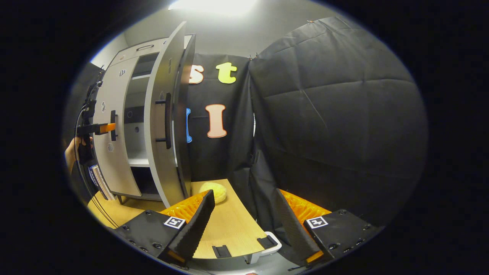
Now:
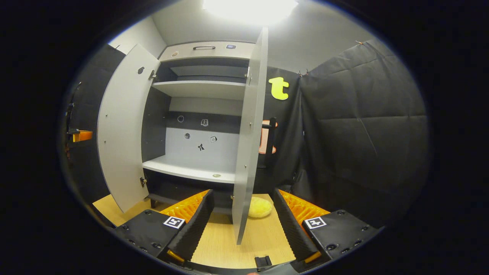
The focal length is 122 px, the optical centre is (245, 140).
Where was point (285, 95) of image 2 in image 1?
[233, 79]
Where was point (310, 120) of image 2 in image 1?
[258, 100]
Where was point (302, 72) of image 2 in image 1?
[252, 56]
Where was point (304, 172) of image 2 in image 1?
[260, 153]
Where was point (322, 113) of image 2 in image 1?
[267, 91]
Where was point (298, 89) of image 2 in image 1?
[247, 71]
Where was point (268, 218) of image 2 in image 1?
[224, 204]
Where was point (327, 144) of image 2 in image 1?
[274, 121]
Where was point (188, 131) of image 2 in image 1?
[137, 125]
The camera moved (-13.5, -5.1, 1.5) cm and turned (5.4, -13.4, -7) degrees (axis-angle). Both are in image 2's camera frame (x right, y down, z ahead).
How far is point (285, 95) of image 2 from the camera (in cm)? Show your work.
Same point in image 1: (233, 79)
Lens distortion: too large to triangulate
Depth ≈ 79.1 cm
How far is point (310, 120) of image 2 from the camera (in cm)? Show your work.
Same point in image 1: (258, 100)
Lens distortion: too large to triangulate
Depth ≈ 67.9 cm
